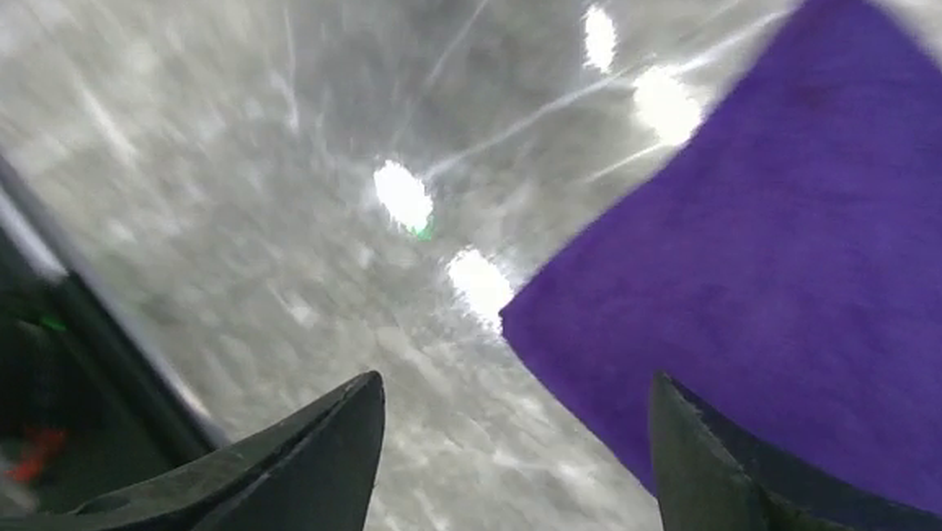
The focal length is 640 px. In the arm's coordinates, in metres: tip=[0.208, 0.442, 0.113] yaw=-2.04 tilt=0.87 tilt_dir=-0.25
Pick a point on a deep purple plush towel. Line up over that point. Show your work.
Deep purple plush towel: at (828, 265)
Going straight down, the gripper lands at: (584, 353)
Offset right in the image ≈ 0.083 m
Offset up in the image ≈ 0.031 m
Image right, in the arm's axes = (cos(yaw), sin(yaw)) = (cos(-2.04), sin(-2.04)) = (-0.452, -0.892)
Image up, in the arm's axes = (-sin(yaw), cos(yaw)) = (0.892, -0.452)
Move = offset right * image right + offset up * image up = 0.083 * (-0.452, -0.892) + 0.031 * (0.892, -0.452) = (-0.010, -0.088) m
New position = tip + move = (0.208, 0.442) + (-0.010, -0.088) = (0.198, 0.354) m
Distance to move = sqrt((-0.010)^2 + (-0.088)^2) = 0.089 m
Lined up before the move (within 0.02 m)? 0.089 >= 0.02, so no
